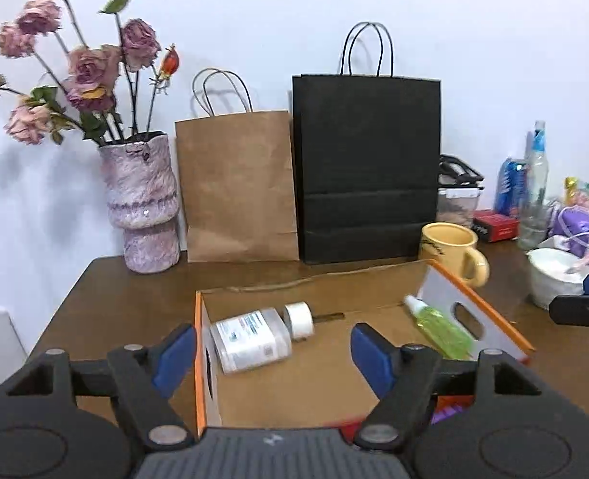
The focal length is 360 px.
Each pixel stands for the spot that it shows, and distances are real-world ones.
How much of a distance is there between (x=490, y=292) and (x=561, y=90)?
615 millimetres

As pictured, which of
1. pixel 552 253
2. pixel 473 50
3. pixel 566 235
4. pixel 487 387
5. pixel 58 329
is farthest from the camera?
pixel 473 50

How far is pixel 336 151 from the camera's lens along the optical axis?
57.8 cm

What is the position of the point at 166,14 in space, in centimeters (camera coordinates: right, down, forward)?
(-22.9, -41.2, 53.5)

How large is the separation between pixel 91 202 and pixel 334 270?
506mm

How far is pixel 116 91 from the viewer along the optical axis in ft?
1.86

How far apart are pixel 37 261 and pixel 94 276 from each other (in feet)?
0.77

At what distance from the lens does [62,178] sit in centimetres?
62.8

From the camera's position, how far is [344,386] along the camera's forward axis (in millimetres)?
374

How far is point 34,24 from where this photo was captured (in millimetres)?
307

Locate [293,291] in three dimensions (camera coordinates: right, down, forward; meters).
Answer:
(-0.001, 0.067, 0.461)

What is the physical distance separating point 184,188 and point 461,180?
519 mm

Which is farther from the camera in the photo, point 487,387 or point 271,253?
point 271,253

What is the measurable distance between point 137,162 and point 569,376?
0.70 meters

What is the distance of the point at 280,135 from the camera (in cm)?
60.1

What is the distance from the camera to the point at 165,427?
6.0 centimetres

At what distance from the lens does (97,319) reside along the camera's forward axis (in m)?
0.48

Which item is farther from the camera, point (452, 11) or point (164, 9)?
point (452, 11)

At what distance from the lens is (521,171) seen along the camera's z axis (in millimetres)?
701

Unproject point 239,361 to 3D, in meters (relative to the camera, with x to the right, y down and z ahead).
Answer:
(-0.059, 0.134, 0.379)

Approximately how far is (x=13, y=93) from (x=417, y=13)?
2.777 ft

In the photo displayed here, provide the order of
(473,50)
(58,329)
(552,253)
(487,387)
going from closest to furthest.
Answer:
(487,387)
(58,329)
(552,253)
(473,50)
